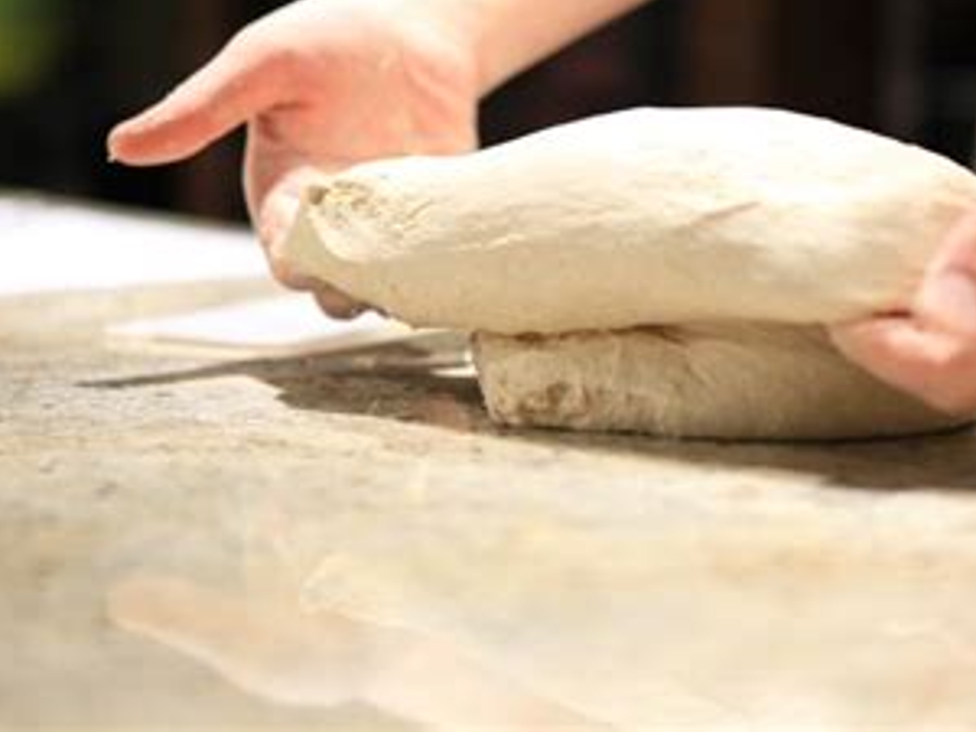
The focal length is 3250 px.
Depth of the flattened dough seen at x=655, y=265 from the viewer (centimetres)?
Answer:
132
